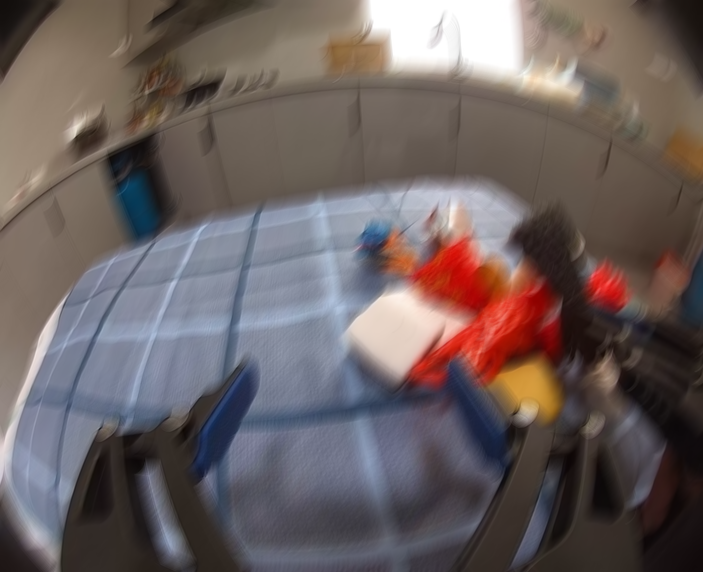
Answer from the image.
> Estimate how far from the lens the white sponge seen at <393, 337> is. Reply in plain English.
Seen from the camera, the white sponge seen at <393, 337> lies at a depth of 7.4 in.
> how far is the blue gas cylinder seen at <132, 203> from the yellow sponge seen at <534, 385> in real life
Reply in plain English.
The distance of the yellow sponge seen at <534, 385> from the blue gas cylinder seen at <132, 203> is about 74.8 in.
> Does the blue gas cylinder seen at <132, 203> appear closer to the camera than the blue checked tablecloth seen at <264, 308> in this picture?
nope
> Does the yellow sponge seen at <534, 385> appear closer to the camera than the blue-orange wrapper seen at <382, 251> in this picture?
yep
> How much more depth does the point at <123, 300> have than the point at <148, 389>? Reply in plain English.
Depth-wise, the point at <123, 300> exceeds the point at <148, 389> by 3.7 in.
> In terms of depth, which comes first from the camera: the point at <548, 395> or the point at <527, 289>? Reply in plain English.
Of the point at <548, 395> and the point at <527, 289>, the lower depth value goes to the point at <548, 395>.
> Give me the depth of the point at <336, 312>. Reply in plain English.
The camera sees the point at <336, 312> at a depth of 9.8 in.
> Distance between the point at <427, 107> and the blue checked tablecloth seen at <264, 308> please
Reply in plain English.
distance from the point at <427, 107> to the blue checked tablecloth seen at <264, 308> is roughly 42.9 in
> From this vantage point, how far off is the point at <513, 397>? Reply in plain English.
Seen from the camera, the point at <513, 397> lies at a depth of 5.7 in.
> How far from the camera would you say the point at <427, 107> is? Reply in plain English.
The camera sees the point at <427, 107> at a depth of 35.9 in.
